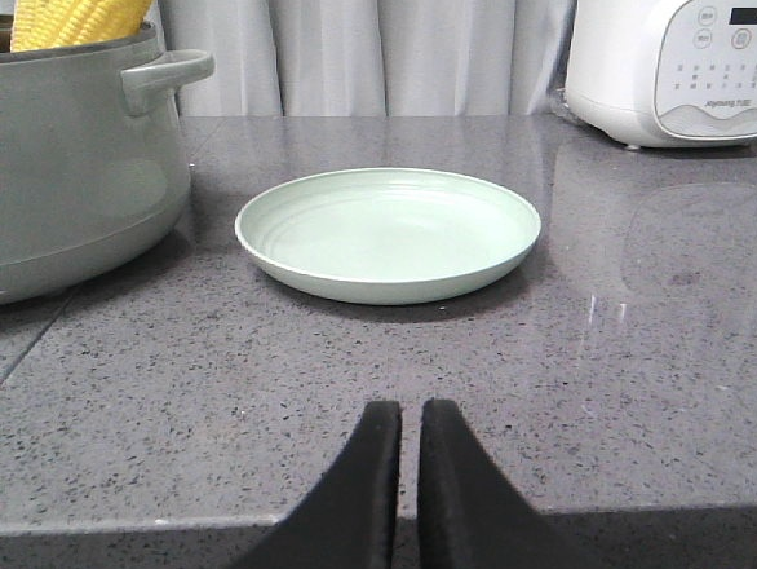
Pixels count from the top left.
How far away from the viewer does the corn cob at [47, 22] sit, in centimetres? Digits only.
37.5

For the white plate at [371, 236], what's the left/right correction for the gripper, in centimetres?
left: 2.5

Please state the horizontal and vertical adjustment that aligns the gripper's axis with the corn cob at [47, 22]. (in centimetres)
left: 20.8, up: 8.1

How much further along its pointing direction must the tool tip go to reach the level of the white plate at [371, 236], in centimetres? Digits only.
33.0

